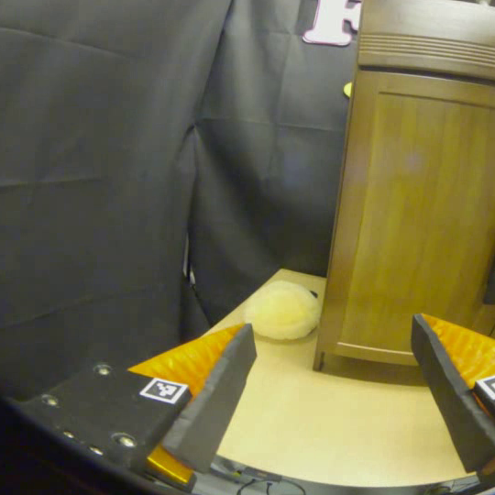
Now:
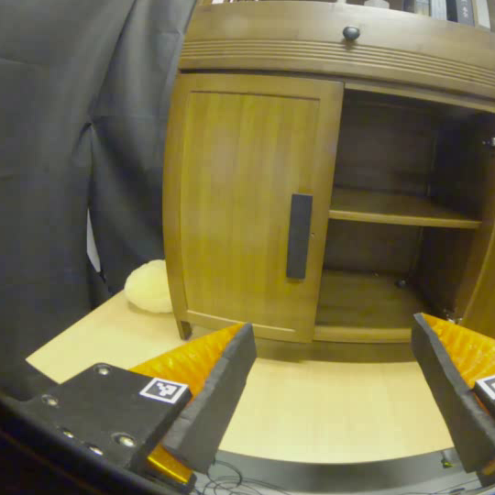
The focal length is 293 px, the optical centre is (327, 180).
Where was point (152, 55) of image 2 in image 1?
[262, 56]
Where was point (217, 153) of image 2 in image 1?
[407, 167]
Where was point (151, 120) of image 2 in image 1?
[269, 128]
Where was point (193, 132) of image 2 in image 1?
[376, 139]
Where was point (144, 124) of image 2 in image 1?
[260, 132]
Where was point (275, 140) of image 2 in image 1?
[478, 156]
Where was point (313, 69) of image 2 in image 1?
out of view
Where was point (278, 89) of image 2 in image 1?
[480, 95]
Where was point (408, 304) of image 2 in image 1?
out of view
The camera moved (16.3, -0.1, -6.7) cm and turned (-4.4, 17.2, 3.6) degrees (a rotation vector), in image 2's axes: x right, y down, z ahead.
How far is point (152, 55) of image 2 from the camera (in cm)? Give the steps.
Same point in image 1: (262, 56)
Lens distortion: too large to triangulate
Estimated depth ≈ 96.6 cm
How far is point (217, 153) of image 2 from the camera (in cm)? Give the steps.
Same point in image 1: (407, 167)
Lens distortion: too large to triangulate
Estimated depth ≈ 44.3 cm
